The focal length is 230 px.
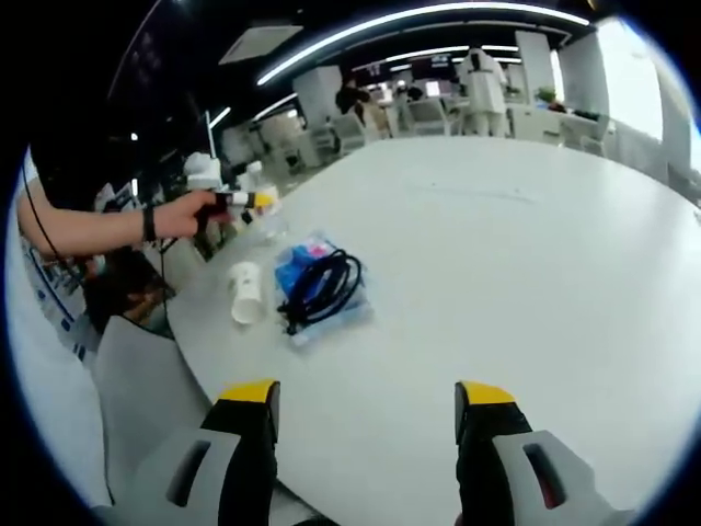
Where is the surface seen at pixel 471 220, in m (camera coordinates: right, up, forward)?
(0.191, 0.089, 0.361)

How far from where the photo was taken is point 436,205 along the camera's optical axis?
1.392 ft

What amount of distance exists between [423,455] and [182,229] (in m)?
0.448

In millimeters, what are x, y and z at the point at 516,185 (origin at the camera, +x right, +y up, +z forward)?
(352, 196, 410)

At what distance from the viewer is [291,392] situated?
0.745 ft

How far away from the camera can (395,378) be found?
0.695 ft

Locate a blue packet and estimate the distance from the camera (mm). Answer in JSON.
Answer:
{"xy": [301, 263], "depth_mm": 355}

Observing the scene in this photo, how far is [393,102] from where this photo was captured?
2.734 m

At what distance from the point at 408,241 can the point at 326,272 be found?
14.5 centimetres

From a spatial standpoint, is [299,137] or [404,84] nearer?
[404,84]

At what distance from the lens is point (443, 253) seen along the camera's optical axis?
32.3 centimetres

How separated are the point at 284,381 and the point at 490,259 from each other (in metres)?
0.311

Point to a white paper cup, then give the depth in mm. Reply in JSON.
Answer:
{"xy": [246, 294], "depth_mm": 302}

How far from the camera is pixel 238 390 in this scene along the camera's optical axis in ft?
0.282

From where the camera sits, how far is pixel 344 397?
0.692 ft

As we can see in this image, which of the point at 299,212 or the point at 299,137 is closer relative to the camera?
the point at 299,212

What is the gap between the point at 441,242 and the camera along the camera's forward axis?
1.116ft

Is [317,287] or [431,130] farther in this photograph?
[431,130]

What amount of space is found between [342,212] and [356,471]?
480mm

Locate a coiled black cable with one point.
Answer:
(326, 287)
